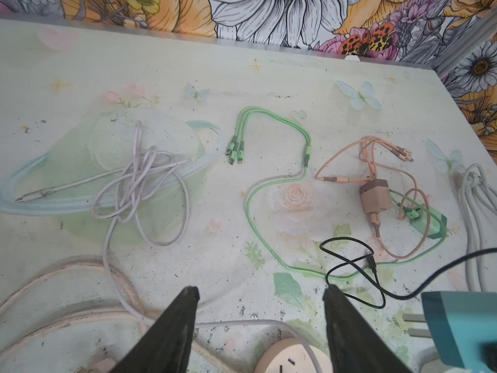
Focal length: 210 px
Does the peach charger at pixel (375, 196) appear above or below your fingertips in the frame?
Above
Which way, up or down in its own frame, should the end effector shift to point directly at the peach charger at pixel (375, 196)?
Down
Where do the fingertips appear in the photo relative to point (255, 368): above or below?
Above
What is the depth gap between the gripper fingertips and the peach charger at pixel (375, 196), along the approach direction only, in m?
About 0.225 meters
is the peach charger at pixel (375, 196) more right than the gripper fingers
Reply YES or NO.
YES
